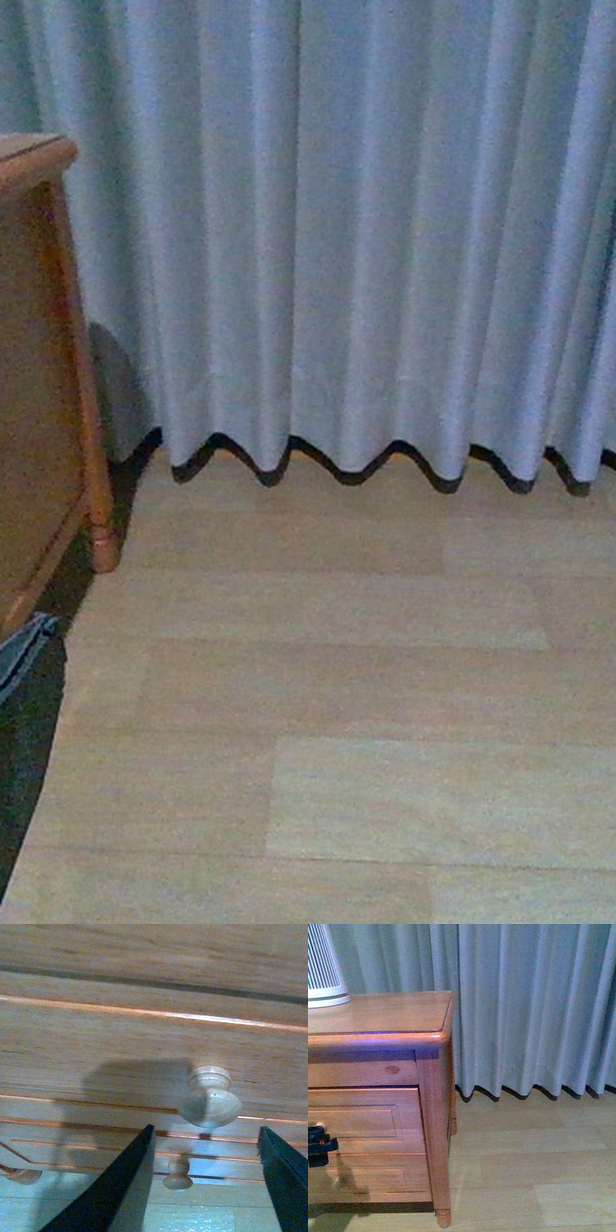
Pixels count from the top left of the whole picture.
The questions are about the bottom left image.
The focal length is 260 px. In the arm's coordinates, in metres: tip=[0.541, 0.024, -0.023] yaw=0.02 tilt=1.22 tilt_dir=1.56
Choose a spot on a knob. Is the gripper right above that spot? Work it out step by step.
Knob: pixel (209, 1099)
Where the gripper would land: (205, 1135)
Gap right in the image ~ -0.002 m
Gap up in the image ~ 0.005 m
Image right, in the arm's axes = (cos(yaw), sin(yaw)) = (cos(0.02), sin(0.02)) = (1.000, 0.020)
Image up, in the arm's axes = (-sin(yaw), cos(yaw)) = (-0.020, 1.000)
Move = gap right * image right + gap up * image up = -0.002 * (1.000, 0.020) + 0.005 * (-0.020, 1.000) = (-0.002, 0.005) m
Goal = tip + move = (0.541, 0.024) + (-0.002, 0.005) = (0.539, 0.029) m
Length of the move = sqrt((-0.002)**2 + 0.005**2) = 0.005 m
Lined up (within 0.02 m)? 0.005 < 0.02, so yes
